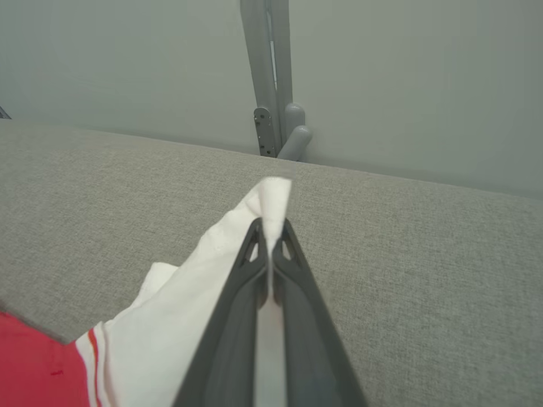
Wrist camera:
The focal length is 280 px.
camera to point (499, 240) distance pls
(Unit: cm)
20.8 cm
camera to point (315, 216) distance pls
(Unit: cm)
22.8 cm
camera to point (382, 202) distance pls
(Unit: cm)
23.8 cm
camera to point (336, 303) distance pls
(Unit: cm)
17.9 cm
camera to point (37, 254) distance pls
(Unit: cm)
21.0 cm
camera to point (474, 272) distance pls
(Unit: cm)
19.1 cm
